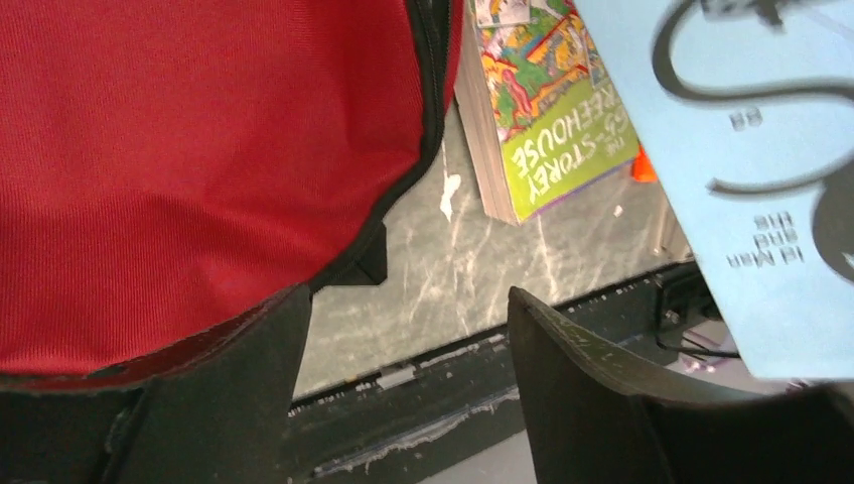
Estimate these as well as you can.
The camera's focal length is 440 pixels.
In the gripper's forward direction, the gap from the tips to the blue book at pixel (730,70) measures 3.0 cm.
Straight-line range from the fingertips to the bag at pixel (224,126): 13.1 cm.
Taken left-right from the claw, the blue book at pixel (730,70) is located 8.8 cm right.
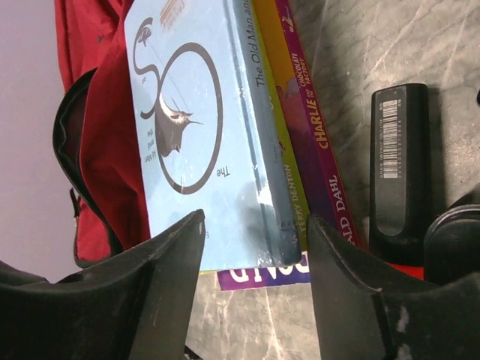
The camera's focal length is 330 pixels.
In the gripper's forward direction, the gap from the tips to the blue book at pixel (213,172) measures 3.4 cm.
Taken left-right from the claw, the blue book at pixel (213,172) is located 2.3 cm left.
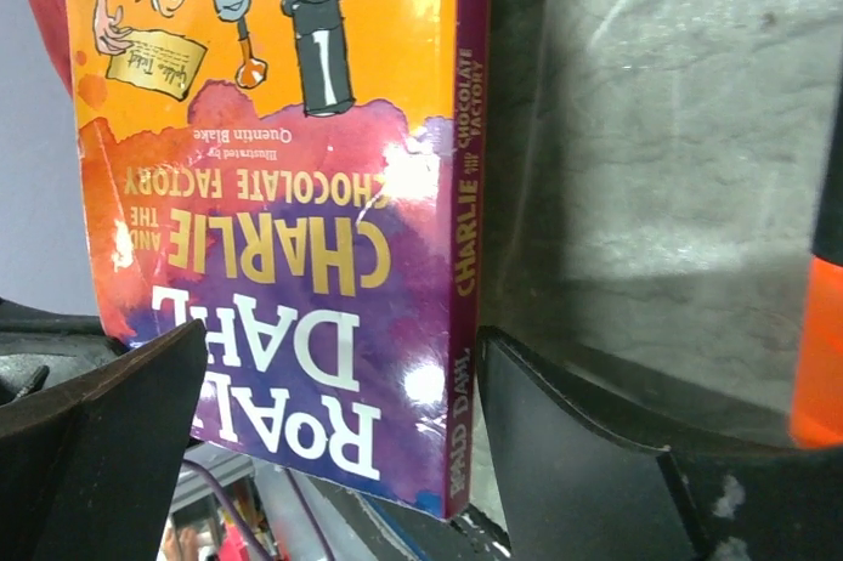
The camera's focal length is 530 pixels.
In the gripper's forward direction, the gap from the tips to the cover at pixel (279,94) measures 4.1 cm.
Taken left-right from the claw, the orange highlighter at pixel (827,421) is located 7.7 cm right.
